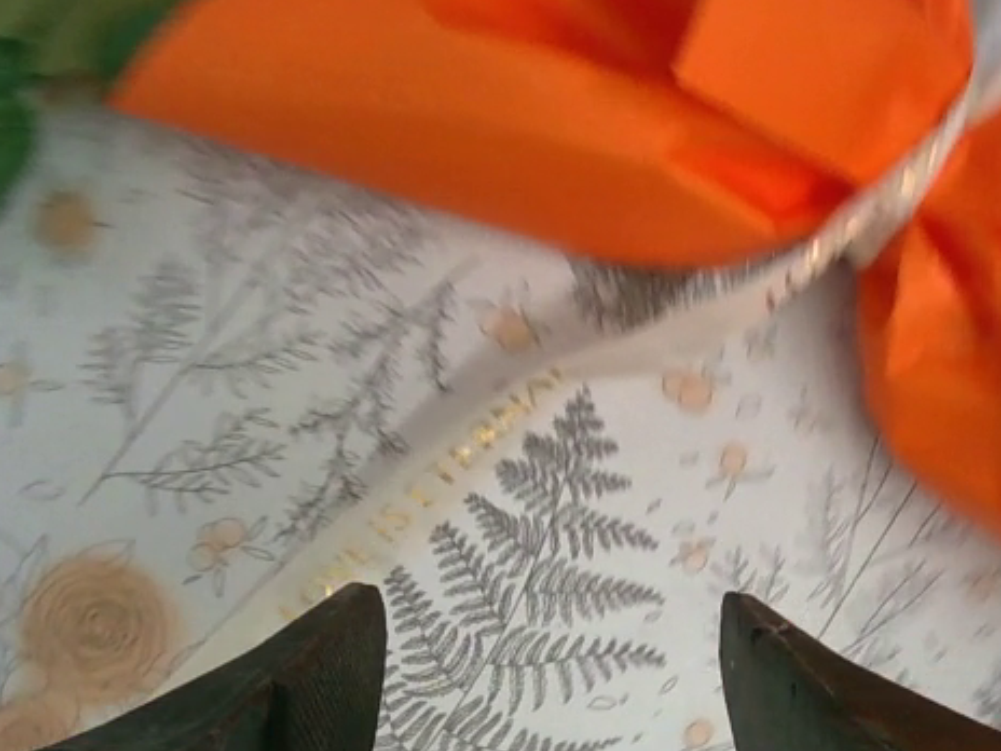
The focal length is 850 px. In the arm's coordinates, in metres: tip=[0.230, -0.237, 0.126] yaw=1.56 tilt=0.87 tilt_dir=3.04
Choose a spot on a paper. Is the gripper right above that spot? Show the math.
Paper: at (508, 113)
Spot straight below the gripper: (512, 558)
Error right in the image ≈ -0.005 m
Error up in the image ≈ 0.113 m
Image right, in the arm's axes = (cos(yaw), sin(yaw)) = (cos(1.56), sin(1.56)) = (0.011, 1.000)
Image up, in the arm's axes = (-sin(yaw), cos(yaw)) = (-1.000, 0.011)
Move = error right × image right + error up × image up = -0.005 × (0.011, 1.000) + 0.113 × (-1.000, 0.011) = (-0.113, -0.004) m
Target = tip + move = (0.230, -0.237) + (-0.113, -0.004) = (0.117, -0.241) m
Length of the move = √((-0.113)² + (-0.004)²) = 0.113 m
Lined up (within 0.02 m)? 0.113 ≥ 0.02, so no
